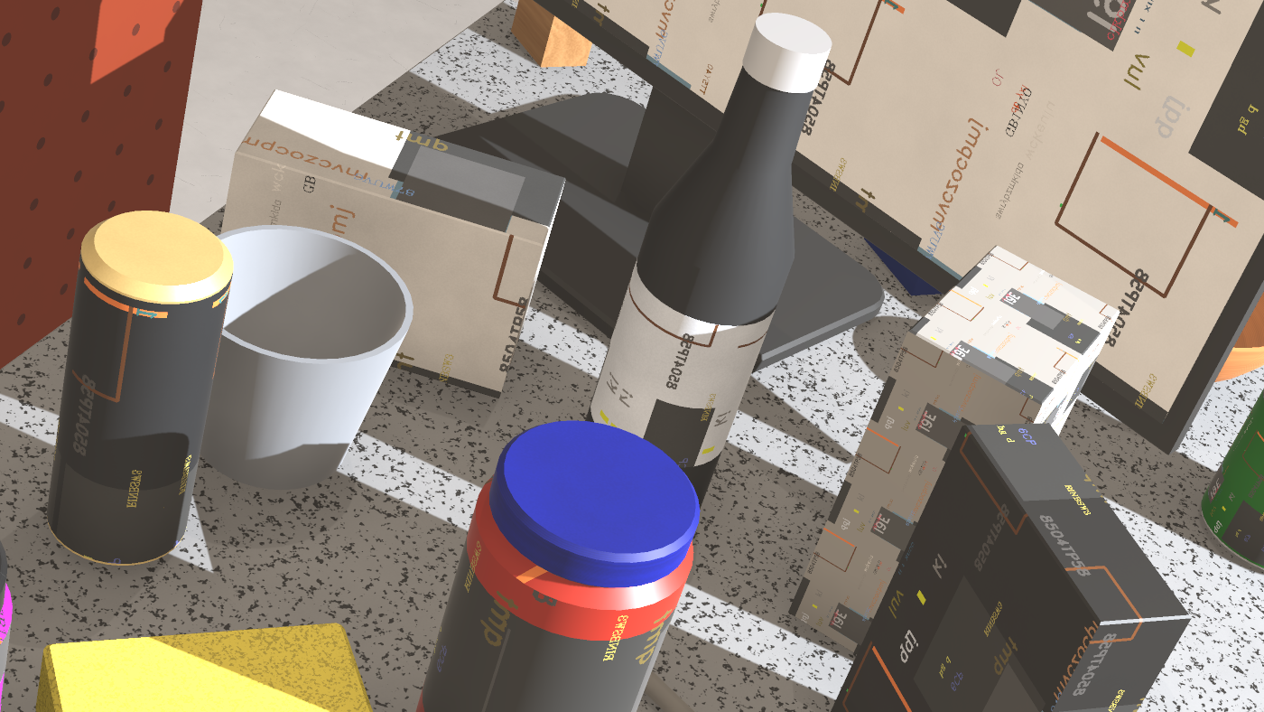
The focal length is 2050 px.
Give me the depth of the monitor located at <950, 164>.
Approx. 36.2 inches.

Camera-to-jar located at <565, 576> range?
Approx. 25.4 inches.

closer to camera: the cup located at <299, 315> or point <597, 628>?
Point <597, 628>.

